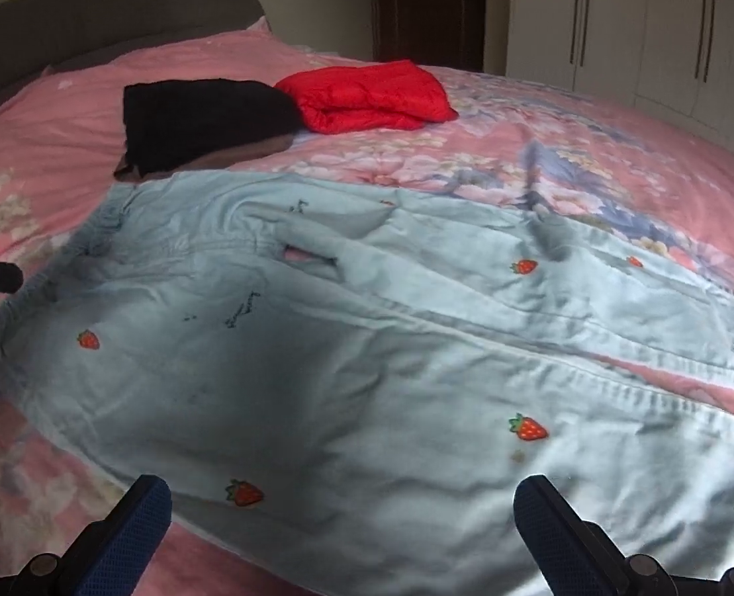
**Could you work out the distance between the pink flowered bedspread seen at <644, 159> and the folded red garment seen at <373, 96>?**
Approximately 335 millimeters.

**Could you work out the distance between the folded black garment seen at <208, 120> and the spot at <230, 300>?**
Approximately 256 millimeters.

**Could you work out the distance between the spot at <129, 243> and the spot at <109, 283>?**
Approximately 46 millimeters.

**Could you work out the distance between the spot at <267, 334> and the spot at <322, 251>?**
Approximately 69 millimeters.

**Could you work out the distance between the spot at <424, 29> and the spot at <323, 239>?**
Approximately 3397 millimeters.

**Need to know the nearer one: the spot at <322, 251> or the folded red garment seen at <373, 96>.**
Closer: the spot at <322, 251>

